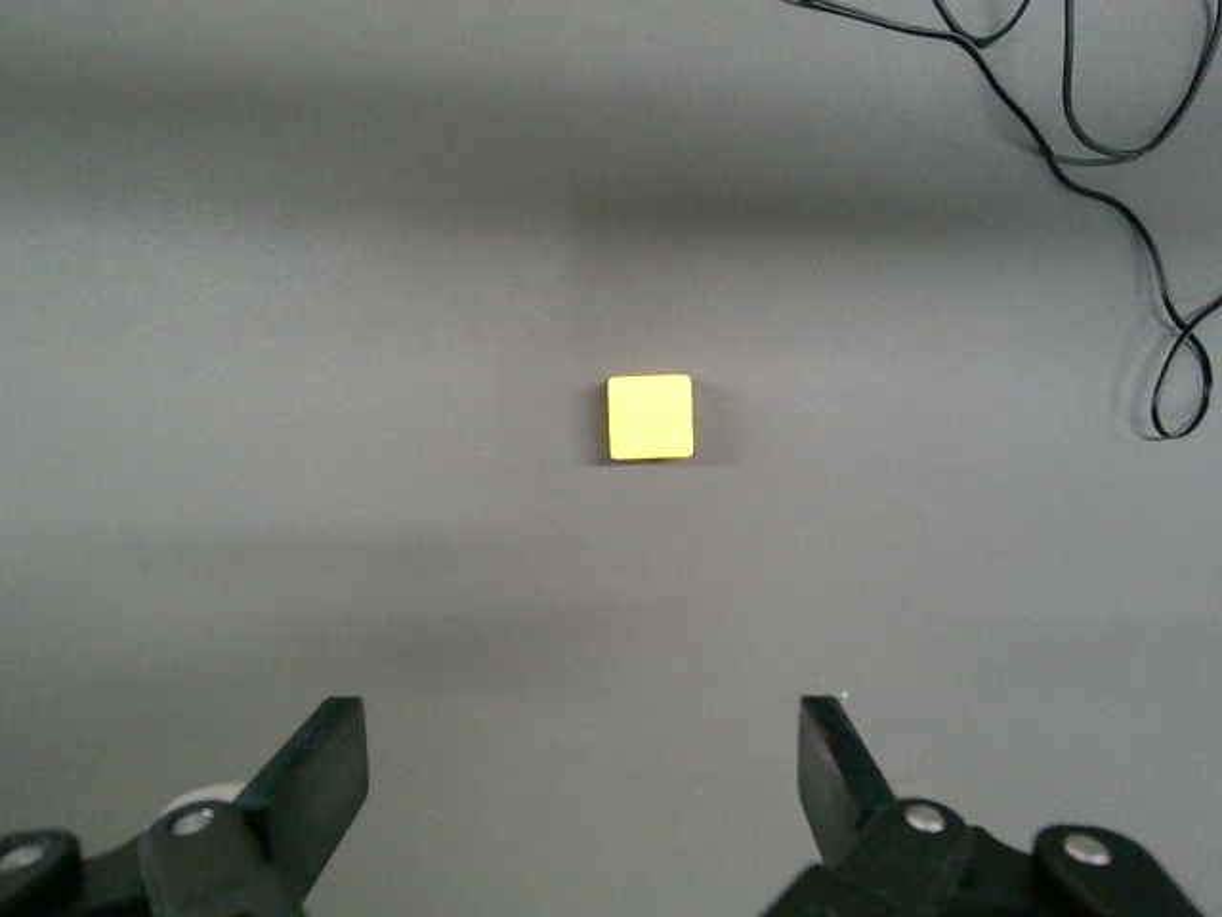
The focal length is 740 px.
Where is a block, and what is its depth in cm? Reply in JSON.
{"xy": [652, 419], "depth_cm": 44.9}
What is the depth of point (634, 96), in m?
0.477
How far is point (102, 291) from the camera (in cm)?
49.5
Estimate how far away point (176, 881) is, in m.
0.092
